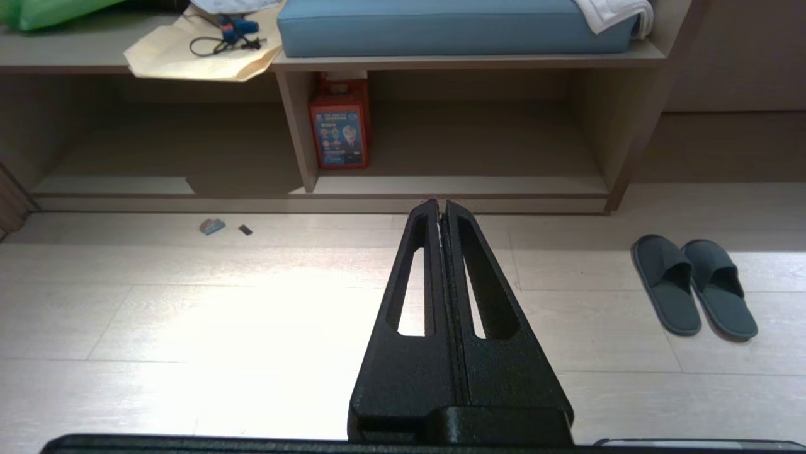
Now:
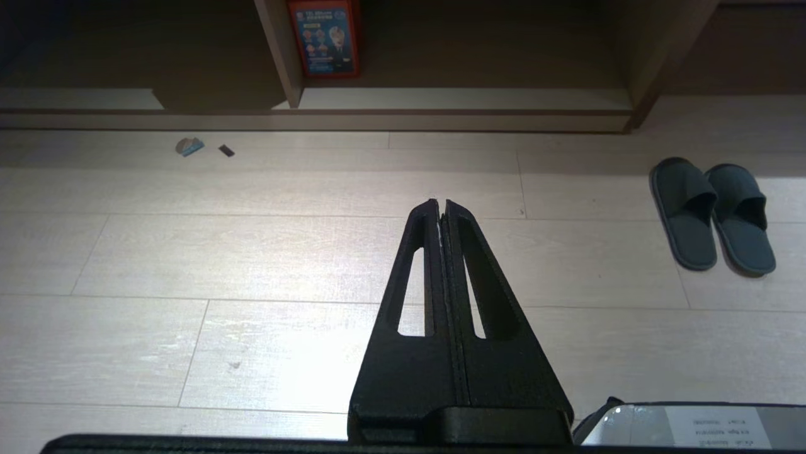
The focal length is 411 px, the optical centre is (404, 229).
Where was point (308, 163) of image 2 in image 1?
[319, 241]
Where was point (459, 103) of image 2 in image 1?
[455, 188]
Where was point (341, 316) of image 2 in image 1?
[346, 379]
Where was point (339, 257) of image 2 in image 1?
[345, 324]
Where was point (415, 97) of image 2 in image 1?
[416, 184]
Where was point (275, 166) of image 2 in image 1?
[289, 243]
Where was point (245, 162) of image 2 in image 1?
[262, 240]
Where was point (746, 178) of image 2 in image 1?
[717, 250]
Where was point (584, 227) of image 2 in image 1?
[574, 296]
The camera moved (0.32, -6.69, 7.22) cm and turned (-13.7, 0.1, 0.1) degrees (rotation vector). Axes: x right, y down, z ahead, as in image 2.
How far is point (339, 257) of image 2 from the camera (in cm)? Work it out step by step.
Same point in image 1: (345, 324)
Lens distortion: small
Without the rotation = (345, 324) rotated by (13.7, -0.1, -0.1) degrees = (346, 224)
Disparity in y = 224 - 257 = -33 px
Pixels from centre = 224 - 229 = -5 px
Depth = (focal length * move down - pixels from centre * move ahead) / disparity = (411 * (-6.69) - (-5) * 7.22) / (-33) = (-2749.59 - (-36.1)) / (-33) = -2713.49 / (-33) = 82.2 cm
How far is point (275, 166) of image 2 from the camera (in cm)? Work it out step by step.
Same point in image 1: (289, 243)
Lens distortion: small
Without the rotation = (289, 243) rotated by (13.7, -0.1, -0.1) degrees = (286, 144)
Disparity in y = 144 - 166 = -22 px
Pixels from centre = 144 - 229 = -85 px
Depth = (focal length * move down - pixels from centre * move ahead) / disparity = (411 * (-6.69) - (-85) * 7.22) / (-22) = (-2749.59 - (-613.7)) / (-22) = -2135.89 / (-22) = 97.1 cm
